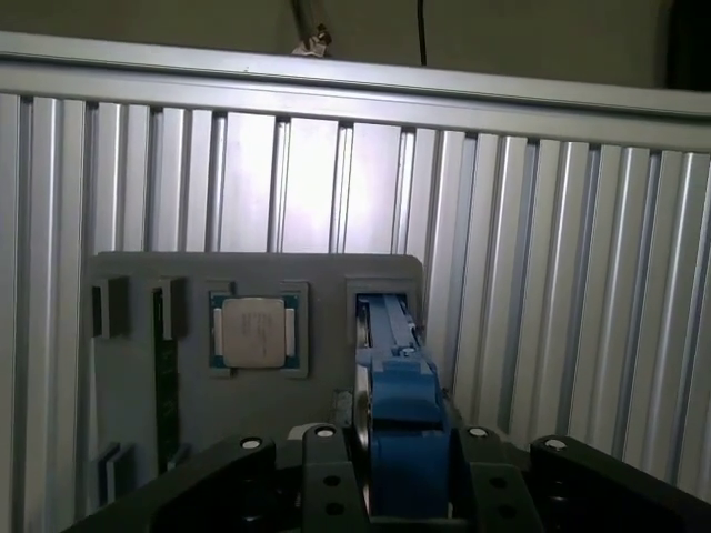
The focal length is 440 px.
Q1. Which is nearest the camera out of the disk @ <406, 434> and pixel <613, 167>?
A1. The disk @ <406, 434>

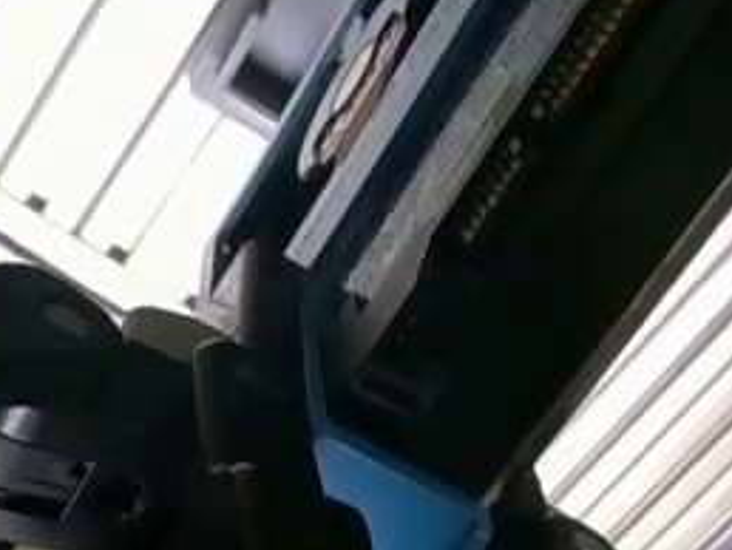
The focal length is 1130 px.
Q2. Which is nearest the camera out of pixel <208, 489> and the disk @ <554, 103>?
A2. Pixel <208, 489>

